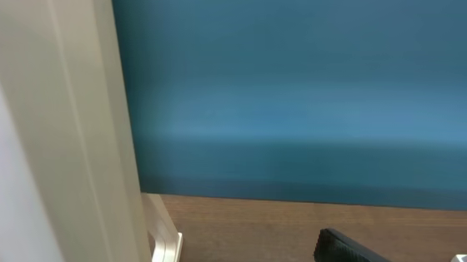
### How much do I need to move up or down, in my own frame, to center the gripper on the blue cloth located at <297, 92>? (Unit: millimeters) No need to be exact.
up 54 millimetres

### Which way to the blue cloth located at <297, 92> from the tool tip, left or right?
right

